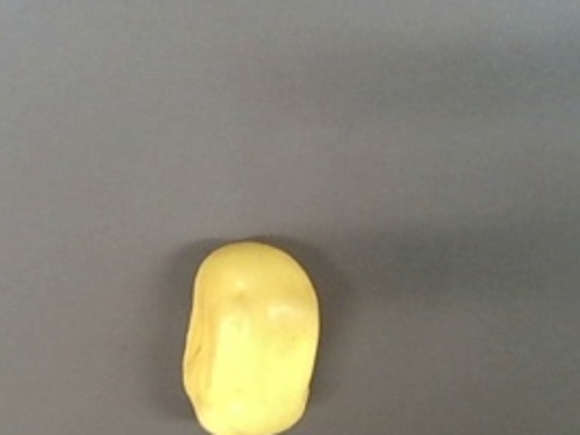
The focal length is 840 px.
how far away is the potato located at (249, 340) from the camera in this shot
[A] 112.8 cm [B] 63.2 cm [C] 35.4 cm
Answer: [C]
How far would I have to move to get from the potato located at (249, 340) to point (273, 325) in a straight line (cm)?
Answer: 1.2 cm
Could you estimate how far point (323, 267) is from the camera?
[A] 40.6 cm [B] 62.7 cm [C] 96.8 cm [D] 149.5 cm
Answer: [A]
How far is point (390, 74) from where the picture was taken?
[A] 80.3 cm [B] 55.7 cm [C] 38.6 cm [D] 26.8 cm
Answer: [C]
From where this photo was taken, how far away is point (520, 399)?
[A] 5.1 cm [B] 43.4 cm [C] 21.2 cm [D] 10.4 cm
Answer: [B]
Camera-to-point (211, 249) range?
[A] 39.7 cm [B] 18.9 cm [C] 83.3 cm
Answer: [A]
